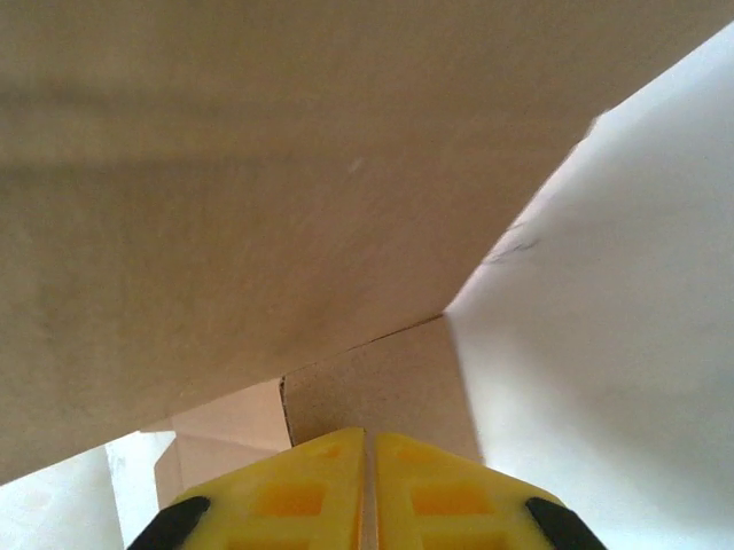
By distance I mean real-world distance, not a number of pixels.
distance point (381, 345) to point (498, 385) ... 3.0 cm
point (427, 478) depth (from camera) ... 7.0 cm
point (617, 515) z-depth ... 9.1 cm
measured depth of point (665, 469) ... 8.3 cm
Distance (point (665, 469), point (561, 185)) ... 5.8 cm
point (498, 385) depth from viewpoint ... 11.0 cm
